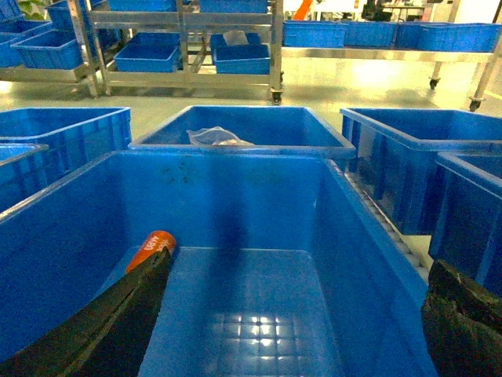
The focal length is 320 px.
Q1. What distance is the large bright-blue shelf container at x=467, y=235 from the camera at? Roughly is fine. Spell it out.
A1. forty-two centimetres

Q2. What distance is the large bright-blue crate at x=288, y=274 from the camera at? Roughly is fine. Spell it out.
A2. forty-six centimetres

Q3. In this picture, the large bright-blue crate at x=288, y=274 is left of the gripper or right?
A3. right

